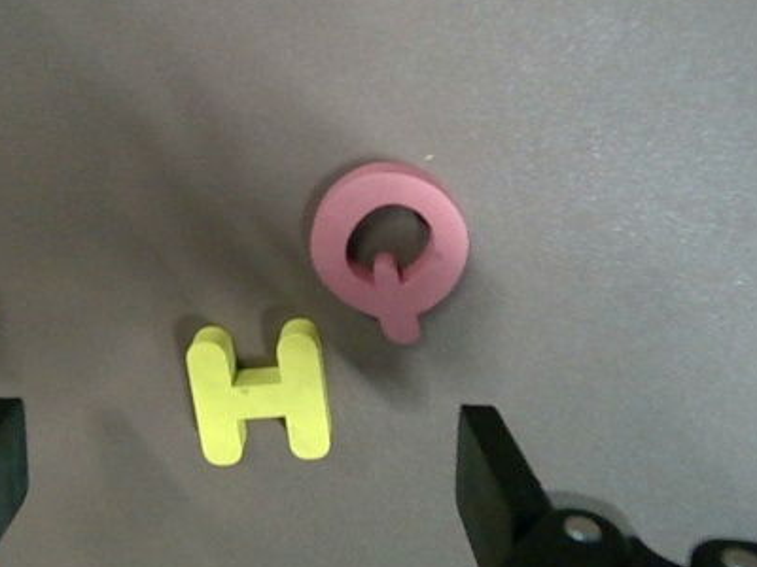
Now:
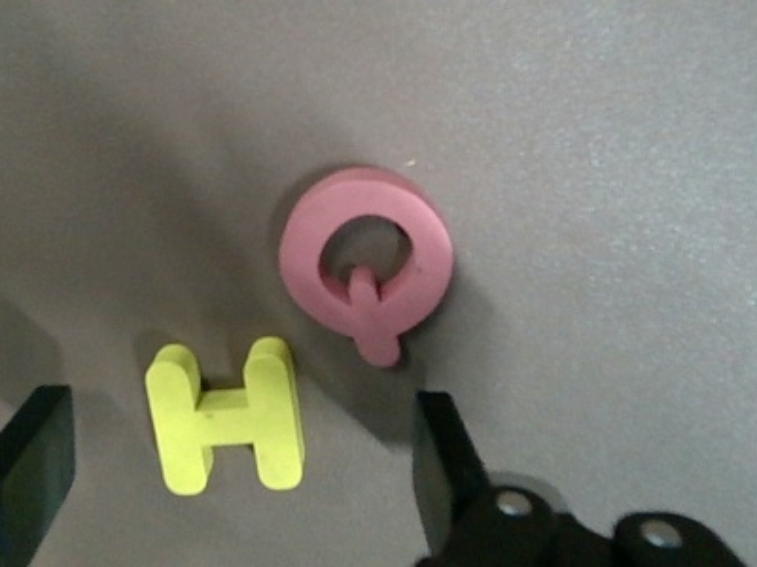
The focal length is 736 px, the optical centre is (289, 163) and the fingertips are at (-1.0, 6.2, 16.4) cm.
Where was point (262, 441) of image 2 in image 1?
[293, 415]
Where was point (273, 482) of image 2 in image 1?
[303, 453]
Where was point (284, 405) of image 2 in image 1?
[314, 381]
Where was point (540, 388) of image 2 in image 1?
[547, 363]
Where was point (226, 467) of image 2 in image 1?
[259, 439]
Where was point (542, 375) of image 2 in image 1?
[549, 351]
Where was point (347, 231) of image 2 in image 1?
[372, 219]
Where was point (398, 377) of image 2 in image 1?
[418, 352]
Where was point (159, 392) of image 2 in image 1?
[199, 370]
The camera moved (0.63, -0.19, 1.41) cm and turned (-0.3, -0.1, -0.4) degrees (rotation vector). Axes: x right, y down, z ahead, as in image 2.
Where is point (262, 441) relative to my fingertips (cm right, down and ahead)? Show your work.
In image 1: (293, 415)
Lens distortion: small
With the camera's turn undone = (293, 415) rotated by (0.3, 0.1, 0.4) degrees = (293, 411)
Shift in x = 293 - 262 = 31 px
Pixels from centre = 293 - 289 = 4 px
Depth = (focal length * move right - pixels from centre * move ahead) / shift = (736 * 0.63 - 4 * 1.41) / 31 = (463.68 - 5.64) / 31 = 458.04 / 31 = 14.8 cm
Right of the camera = (x - centre x) * depth / focal length = (262 - 289) * 14.8 / 736 = -0.5 cm
Down from the camera = (y - centre y) * depth / focal length = (441 - 163) * 14.8 / 736 = 5.6 cm
From the fingertips = (right, down, depth) - fingertips = (-0.5, 5.6, 14.8) - (-1.0, 6.2, 16.4) = (0.5, -0.6, -1.6) cm
Between the fingers? yes
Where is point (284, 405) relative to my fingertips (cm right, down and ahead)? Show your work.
In image 1: (314, 381)
Lens distortion: small
With the camera's turn undone = (314, 381) rotated by (0.3, 0.1, 0.4) degrees = (314, 377)
Shift in x = 314 - 284 = 30 px
Pixels from centre = 314 - 289 = 25 px
Depth = (focal length * move right - pixels from centre * move ahead) / shift = (736 * 0.63 - 25 * 1.41) / 30 = (463.68 - 35.25) / 30 = 428.43 / 30 = 14.3 cm
Right of the camera = (x - centre x) * depth / focal length = (284 - 289) * 14.3 / 736 = -0.1 cm
Down from the camera = (y - centre y) * depth / focal length = (405 - 163) * 14.3 / 736 = 4.7 cm
From the fingertips = (right, down, depth) - fingertips = (-0.1, 4.7, 14.3) - (-1.0, 6.2, 16.4) = (0.9, -1.5, -2.1) cm
Between the fingers? maybe
